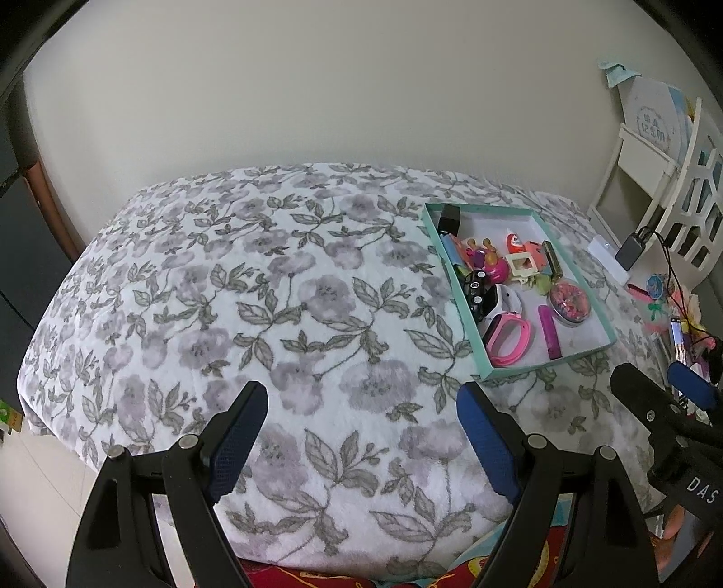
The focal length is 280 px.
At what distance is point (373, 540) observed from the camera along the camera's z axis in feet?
0.588

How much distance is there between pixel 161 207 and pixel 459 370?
0.696m

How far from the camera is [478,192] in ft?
1.653

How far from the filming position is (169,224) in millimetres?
457

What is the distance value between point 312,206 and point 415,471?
420 millimetres

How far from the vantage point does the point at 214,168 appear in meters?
0.602

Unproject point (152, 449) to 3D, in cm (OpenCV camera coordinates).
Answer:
(-22.8, 15.2, 21.3)

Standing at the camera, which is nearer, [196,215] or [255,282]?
[255,282]

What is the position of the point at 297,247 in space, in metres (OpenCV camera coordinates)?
(-0.092, -0.093, 0.394)

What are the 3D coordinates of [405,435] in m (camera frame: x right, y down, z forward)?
(0.042, 0.116, 0.240)

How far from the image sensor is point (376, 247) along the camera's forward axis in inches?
15.45

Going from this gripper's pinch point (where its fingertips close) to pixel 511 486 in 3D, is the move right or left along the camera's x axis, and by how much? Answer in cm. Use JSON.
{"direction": "right", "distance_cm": 4.5}

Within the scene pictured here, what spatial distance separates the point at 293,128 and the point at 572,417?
733 millimetres

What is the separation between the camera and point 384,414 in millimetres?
253

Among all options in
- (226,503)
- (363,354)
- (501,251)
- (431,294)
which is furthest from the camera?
(501,251)

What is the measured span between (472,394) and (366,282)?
0.864 feet

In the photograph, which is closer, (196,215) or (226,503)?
(226,503)

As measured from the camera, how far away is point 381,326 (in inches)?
12.32

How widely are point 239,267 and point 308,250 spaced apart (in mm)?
103

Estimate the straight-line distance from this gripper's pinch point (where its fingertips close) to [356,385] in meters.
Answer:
0.146

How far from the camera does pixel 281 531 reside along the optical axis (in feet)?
0.594

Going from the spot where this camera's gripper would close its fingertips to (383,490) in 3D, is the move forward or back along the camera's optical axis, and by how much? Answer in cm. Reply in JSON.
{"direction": "forward", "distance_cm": 7.8}

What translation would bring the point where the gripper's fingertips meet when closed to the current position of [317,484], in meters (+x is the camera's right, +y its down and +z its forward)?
(-0.038, 0.120, 0.080)

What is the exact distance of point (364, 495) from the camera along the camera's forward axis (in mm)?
206

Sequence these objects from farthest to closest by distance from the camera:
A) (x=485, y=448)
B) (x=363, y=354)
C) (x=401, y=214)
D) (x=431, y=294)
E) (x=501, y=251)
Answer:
1. (x=401, y=214)
2. (x=501, y=251)
3. (x=431, y=294)
4. (x=363, y=354)
5. (x=485, y=448)

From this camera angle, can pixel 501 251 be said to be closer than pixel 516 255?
No

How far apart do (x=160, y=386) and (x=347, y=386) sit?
225 millimetres
